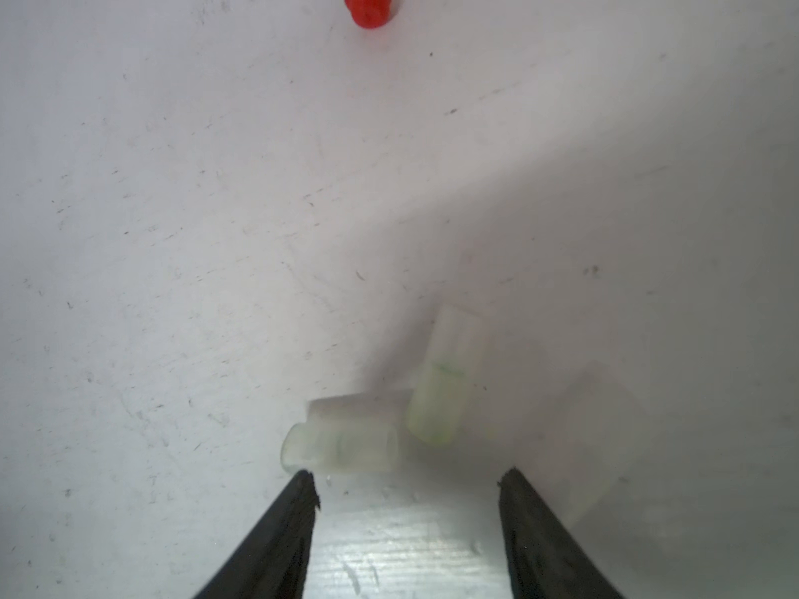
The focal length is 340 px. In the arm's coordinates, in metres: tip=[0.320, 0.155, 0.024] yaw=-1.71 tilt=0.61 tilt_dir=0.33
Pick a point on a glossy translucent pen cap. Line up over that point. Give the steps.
Glossy translucent pen cap: pixel (356, 447)
Spot straight below the gripper: (419, 465)
Offset right in the image ~ -0.022 m
Offset up in the image ~ 0.004 m
Image right, in the arm's axes = (cos(yaw), sin(yaw)) = (cos(-1.71), sin(-1.71)) = (-0.139, -0.990)
Image up, in the arm's axes = (-sin(yaw), cos(yaw)) = (0.990, -0.139)
Move = offset right * image right + offset up * image up = -0.022 * (-0.139, -0.990) + 0.004 * (0.990, -0.139) = (0.007, 0.021) m
Target = tip + move = (0.320, 0.155) + (0.007, 0.021) = (0.327, 0.176) m
Distance to move = sqrt(0.007**2 + 0.021**2) = 0.022 m
Lined up to begin with (within 0.02 m)? 0.022 >= 0.02, so no
